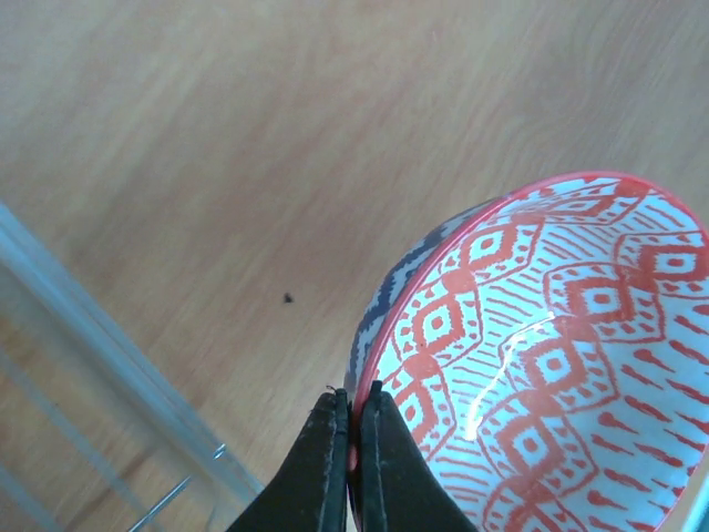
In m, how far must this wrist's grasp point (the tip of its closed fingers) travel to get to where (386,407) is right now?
0.017

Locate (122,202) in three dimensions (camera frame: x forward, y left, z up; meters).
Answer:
(0.215, 0.114, 0.030)

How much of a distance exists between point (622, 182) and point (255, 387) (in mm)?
185

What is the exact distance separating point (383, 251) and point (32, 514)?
0.212m

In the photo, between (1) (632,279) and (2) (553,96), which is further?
(2) (553,96)

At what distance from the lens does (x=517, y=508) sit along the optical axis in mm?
131

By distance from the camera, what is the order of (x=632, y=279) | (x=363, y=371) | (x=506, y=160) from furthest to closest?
(x=506, y=160) > (x=632, y=279) > (x=363, y=371)

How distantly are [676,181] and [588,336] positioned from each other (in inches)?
8.27

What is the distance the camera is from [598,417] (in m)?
0.141

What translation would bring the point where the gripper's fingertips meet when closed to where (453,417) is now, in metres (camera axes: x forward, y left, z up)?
(0.042, -0.032, -0.015)

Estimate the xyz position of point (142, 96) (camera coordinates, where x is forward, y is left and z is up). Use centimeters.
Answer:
(21.9, 10.6, 8.4)

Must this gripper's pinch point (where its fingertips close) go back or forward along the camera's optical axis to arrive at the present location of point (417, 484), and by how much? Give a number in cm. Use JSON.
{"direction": "back", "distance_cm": 3.8}

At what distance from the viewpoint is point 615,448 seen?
137 millimetres

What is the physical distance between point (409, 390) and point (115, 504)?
0.562 ft

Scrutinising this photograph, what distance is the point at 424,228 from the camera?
245 millimetres

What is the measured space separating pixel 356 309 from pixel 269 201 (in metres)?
0.074

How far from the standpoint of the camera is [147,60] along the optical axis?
0.220 metres

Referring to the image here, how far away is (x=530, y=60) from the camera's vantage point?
0.865 ft

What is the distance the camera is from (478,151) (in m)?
0.254

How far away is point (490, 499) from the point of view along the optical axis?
0.131m

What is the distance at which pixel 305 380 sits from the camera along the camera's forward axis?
22.9 centimetres

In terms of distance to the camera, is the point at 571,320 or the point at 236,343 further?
the point at 236,343

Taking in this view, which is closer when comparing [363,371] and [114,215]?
[363,371]

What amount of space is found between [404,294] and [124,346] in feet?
0.573

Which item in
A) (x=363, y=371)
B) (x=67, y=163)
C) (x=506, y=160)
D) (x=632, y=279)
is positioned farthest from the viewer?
(x=506, y=160)

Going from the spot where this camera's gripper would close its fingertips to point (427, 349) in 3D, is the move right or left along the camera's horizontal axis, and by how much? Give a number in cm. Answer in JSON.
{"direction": "right", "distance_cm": 2.3}

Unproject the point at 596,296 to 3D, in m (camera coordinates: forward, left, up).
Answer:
(0.139, -0.079, -0.011)
